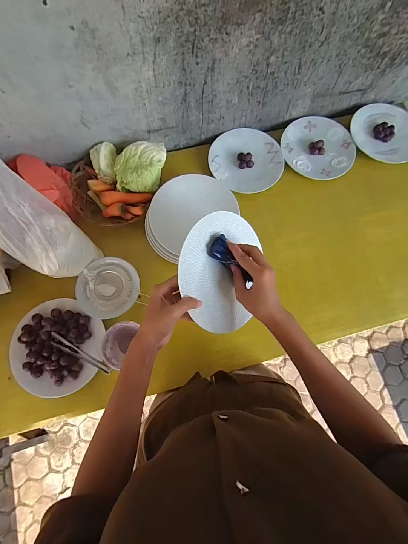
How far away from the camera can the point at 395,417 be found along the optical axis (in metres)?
1.314

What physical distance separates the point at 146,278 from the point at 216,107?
46.5 cm

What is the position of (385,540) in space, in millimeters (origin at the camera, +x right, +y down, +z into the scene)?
(118, 175, 165)

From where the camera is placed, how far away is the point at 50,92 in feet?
1.609

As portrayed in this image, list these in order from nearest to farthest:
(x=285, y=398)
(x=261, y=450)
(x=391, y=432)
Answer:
(x=261, y=450), (x=391, y=432), (x=285, y=398)

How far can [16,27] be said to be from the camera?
38.5 centimetres

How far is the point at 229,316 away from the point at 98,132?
1.750ft

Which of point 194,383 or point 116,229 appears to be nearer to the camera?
point 194,383

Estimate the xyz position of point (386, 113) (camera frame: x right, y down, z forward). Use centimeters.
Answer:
(54.5, -47.3, 75.7)

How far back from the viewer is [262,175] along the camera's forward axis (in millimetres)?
680

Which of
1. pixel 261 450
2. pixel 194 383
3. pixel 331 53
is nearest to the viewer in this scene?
pixel 261 450

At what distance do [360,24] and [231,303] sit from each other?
0.646 meters

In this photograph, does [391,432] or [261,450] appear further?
[391,432]

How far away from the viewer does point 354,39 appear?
560 millimetres

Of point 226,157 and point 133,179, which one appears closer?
point 133,179

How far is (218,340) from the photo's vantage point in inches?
22.97

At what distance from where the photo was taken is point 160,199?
1.862ft

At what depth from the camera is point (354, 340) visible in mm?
1393

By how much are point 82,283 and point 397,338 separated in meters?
1.614

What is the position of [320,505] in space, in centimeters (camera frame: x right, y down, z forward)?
(8.5, 17.1, 18.5)

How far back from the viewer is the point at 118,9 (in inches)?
15.75

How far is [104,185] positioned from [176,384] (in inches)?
20.06

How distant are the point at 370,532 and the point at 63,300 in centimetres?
60.5
